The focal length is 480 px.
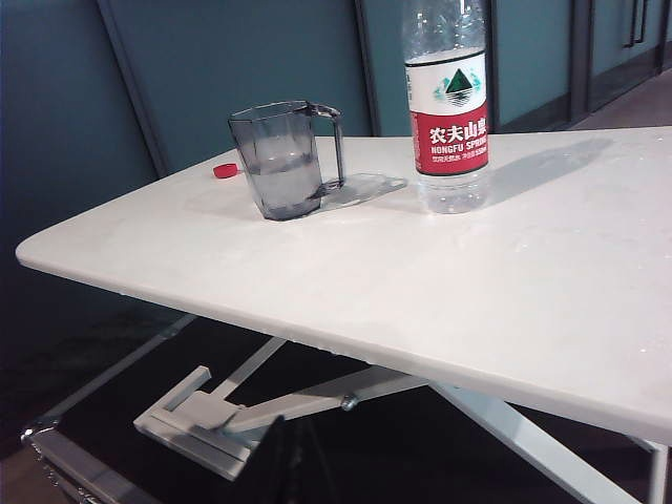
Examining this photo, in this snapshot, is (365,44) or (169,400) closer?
(169,400)

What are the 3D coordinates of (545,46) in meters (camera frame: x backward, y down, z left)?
(-3.274, -1.390, -1.388)

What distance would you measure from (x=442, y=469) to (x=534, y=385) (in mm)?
389

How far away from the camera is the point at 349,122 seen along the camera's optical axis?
2.12 meters

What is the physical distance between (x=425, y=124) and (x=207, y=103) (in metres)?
1.39

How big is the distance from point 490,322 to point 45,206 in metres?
1.42

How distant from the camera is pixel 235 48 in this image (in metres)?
1.65

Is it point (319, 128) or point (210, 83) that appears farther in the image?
point (319, 128)

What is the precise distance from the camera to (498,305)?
29.7 centimetres

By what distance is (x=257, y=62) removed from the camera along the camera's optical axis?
1.73m

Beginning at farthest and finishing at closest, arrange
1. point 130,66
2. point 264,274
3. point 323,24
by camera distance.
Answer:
point 323,24
point 130,66
point 264,274

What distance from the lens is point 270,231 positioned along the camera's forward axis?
466 millimetres

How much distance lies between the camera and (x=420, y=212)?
448 mm

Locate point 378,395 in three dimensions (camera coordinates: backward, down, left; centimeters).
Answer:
(-44.1, 13.4, -3.4)

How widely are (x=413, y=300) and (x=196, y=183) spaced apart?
453 mm

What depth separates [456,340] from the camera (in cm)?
27.3

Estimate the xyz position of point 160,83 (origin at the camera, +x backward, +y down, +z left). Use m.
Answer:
(-1.495, -0.520, 0.566)

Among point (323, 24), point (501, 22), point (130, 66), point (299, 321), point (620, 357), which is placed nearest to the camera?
point (620, 357)

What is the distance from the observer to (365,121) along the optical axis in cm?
219.8

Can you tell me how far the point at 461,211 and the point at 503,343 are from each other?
18.7 cm

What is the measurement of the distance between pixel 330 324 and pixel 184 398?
538 mm

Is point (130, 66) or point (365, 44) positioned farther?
point (365, 44)

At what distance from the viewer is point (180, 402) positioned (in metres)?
0.75
